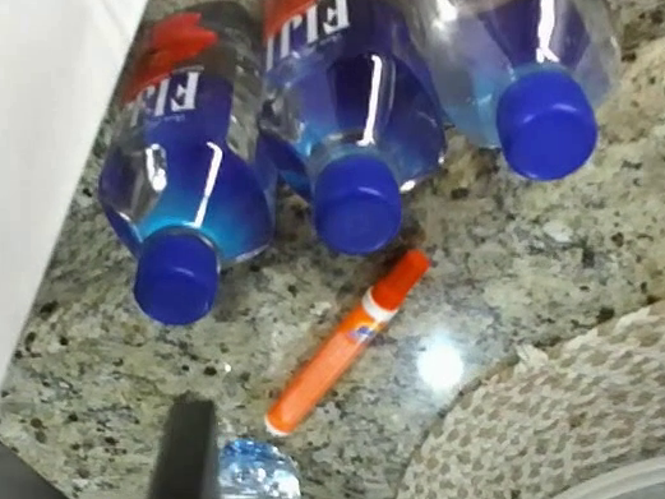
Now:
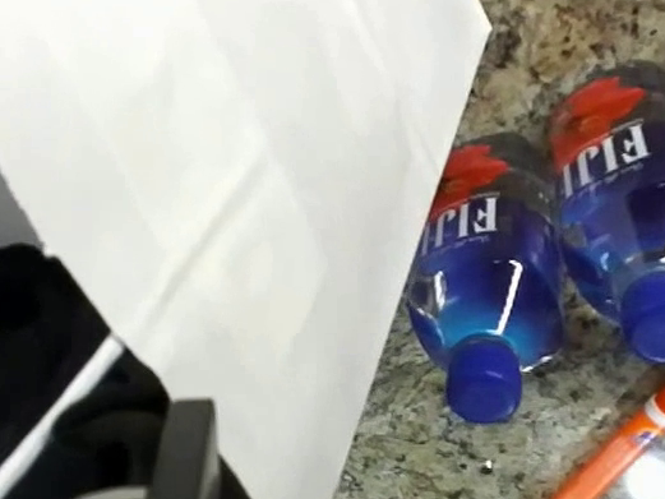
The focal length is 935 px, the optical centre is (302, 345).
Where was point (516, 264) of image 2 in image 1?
[214, 147]
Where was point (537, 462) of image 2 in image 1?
[262, 361]
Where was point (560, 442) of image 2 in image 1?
[283, 339]
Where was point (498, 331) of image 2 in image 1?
[195, 222]
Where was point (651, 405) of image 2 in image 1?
[368, 298]
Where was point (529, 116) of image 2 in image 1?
out of view
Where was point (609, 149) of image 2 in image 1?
[312, 19]
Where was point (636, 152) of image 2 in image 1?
[337, 22]
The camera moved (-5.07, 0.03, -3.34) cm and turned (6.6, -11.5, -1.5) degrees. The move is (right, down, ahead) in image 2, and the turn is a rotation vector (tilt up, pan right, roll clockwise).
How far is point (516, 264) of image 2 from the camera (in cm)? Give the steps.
Same point in image 1: (214, 147)
Lens distortion: small
Without the rotation = (214, 147) rotated by (-6.6, 11.5, 1.5) degrees = (406, 258)
Parallax in x = 406 - 516 = -110 px
Pixels from centre = 406 - 302 = 104 px
Depth = (focal length * move right - pixels from centre * move ahead) / parallax = (935 * (-5.07) - 104 * (-3.34)) / (-110) = (-4740.45 - (-347.36)) / (-110) = -4393.09 / (-110) = 39.9 cm
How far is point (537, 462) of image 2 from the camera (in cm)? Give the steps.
Same point in image 1: (262, 361)
Lens distortion: small
Without the rotation = (262, 361) rotated by (-6.6, 11.5, 1.5) degrees = (450, 472)
Parallax in x = 450 - 537 = -87 px
Pixels from centre = 450 - 302 = 148 px
Depth = (focal length * move right - pixels from centre * move ahead) / parallax = (935 * (-5.07) - 148 * (-3.34)) / (-87) = (-4740.45 - (-494.32)) / (-87) = -4246.13 / (-87) = 48.8 cm
